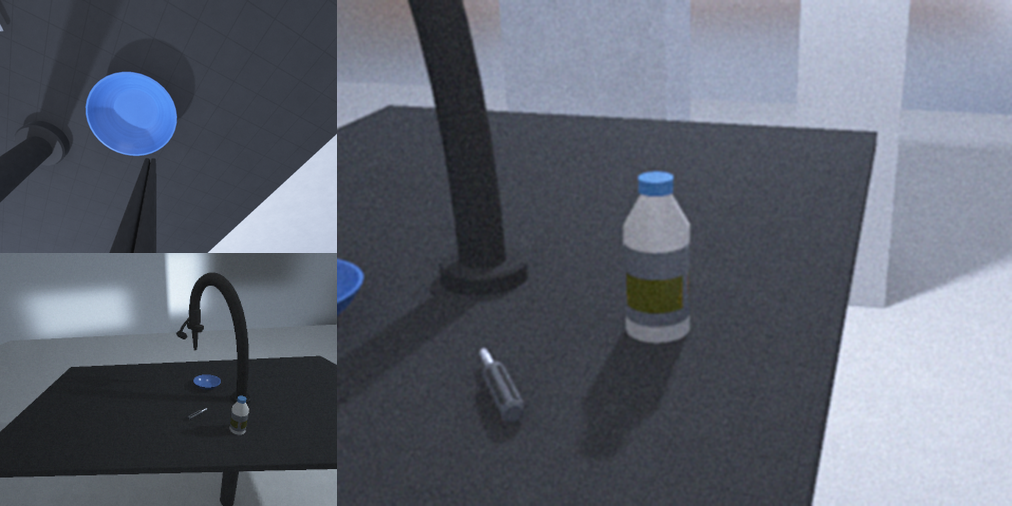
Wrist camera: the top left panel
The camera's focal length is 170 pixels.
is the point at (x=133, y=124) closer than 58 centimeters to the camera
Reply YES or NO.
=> YES
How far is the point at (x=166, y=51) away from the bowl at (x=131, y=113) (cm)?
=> 11.8 centimeters
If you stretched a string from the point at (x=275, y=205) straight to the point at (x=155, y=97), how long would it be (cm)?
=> 184.5 centimeters
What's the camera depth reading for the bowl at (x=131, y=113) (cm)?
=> 29.1 centimeters
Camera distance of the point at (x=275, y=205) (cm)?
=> 157.1 centimeters
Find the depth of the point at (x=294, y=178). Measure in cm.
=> 141.8 centimeters
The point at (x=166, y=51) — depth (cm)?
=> 24.9 centimeters
